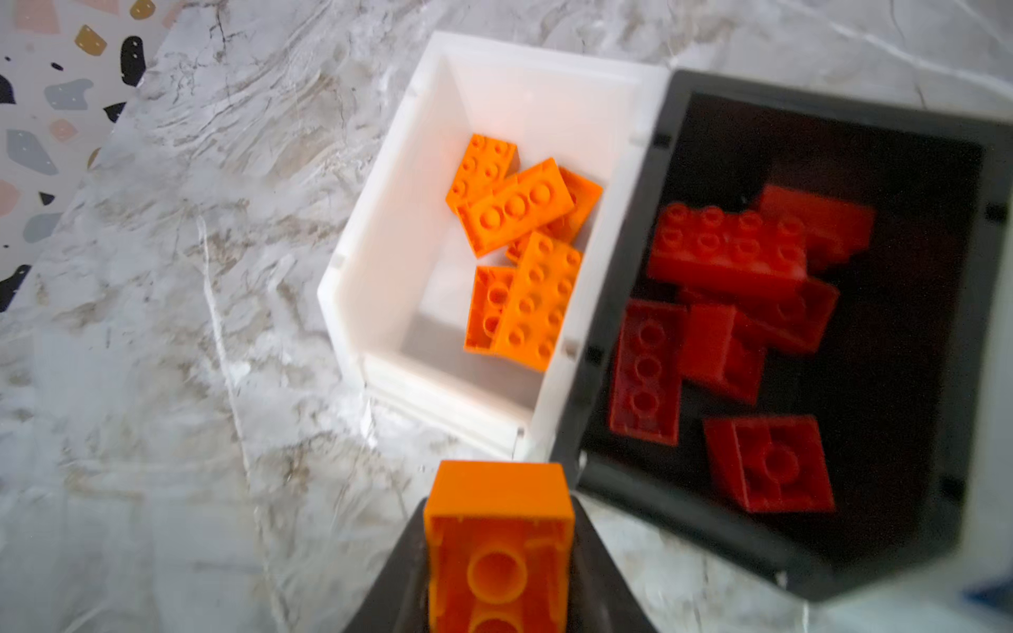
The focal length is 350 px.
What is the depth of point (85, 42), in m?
0.352
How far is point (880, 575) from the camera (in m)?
0.121
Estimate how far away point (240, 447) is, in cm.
24.4
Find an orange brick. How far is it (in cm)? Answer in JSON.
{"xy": [525, 201], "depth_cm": 21.0}
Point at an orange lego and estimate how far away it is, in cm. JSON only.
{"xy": [497, 515], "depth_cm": 7.4}
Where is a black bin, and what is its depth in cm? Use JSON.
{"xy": [888, 383], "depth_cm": 13.4}
